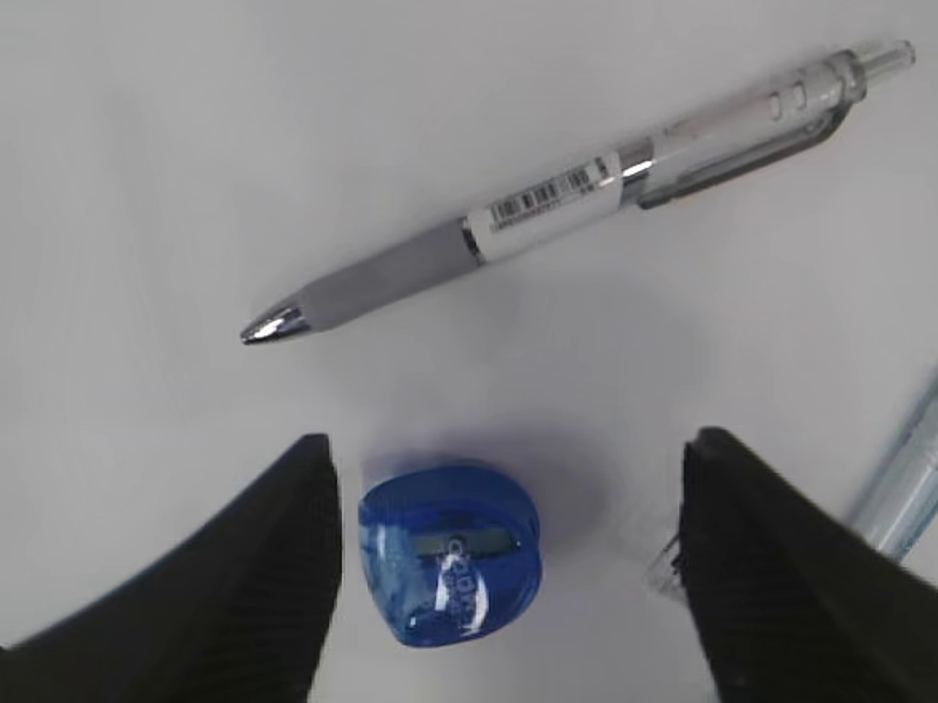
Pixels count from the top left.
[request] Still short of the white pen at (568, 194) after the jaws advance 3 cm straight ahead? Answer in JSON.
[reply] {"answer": true}
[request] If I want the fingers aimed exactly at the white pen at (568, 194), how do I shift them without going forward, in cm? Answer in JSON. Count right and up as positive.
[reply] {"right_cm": 1.4, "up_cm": 2.5}
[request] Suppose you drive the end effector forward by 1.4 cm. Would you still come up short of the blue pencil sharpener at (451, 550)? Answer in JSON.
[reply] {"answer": true}
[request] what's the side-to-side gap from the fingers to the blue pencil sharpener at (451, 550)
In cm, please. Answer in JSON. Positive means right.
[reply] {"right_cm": -1.2}
